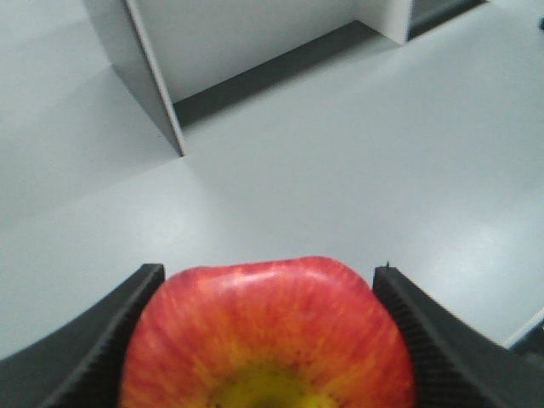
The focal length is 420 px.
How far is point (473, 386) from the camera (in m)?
0.066
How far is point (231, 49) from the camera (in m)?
1.815
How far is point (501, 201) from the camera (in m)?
1.363
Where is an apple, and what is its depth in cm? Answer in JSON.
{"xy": [293, 333], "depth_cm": 9.0}
